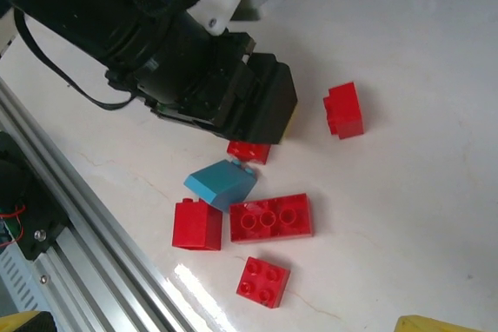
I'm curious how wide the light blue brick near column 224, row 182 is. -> 0.045 m
